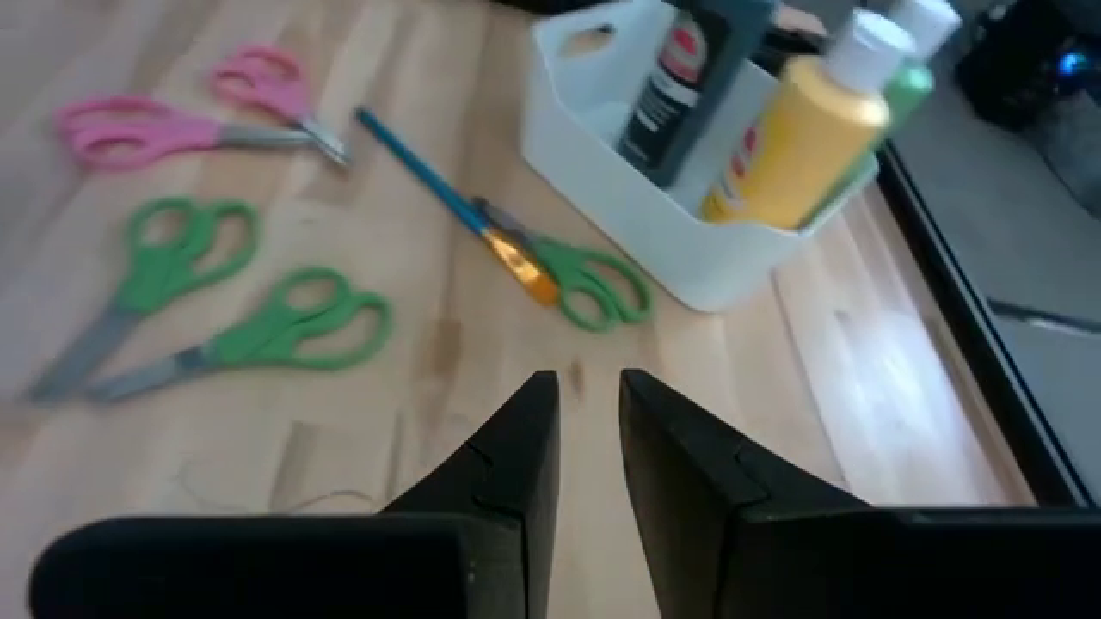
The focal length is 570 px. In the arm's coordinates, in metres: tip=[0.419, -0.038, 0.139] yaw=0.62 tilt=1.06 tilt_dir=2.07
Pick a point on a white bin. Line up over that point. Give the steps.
White bin: at (709, 260)
Going straight down, the gripper lands at: (489, 589)
Offset right in the image ≈ 0.102 m
Offset up in the image ≈ 0.160 m
Image right, in the arm's axes = (cos(yaw), sin(yaw)) = (cos(0.62), sin(0.62)) = (0.814, 0.581)
Image up, in the arm's axes = (-sin(yaw), cos(yaw)) = (-0.581, 0.814)
Move = offset right · image right + offset up · image up = 0.102 · (0.814, 0.581) + 0.160 · (-0.581, 0.814) = (-0.010, 0.190) m
New position = tip + move = (0.419, -0.038) + (-0.010, 0.190) = (0.409, 0.152) m
Length of the move = √((-0.010)² + 0.190²) = 0.190 m
Already lined up (within 0.02 m)? 0.190 ≥ 0.02, so no
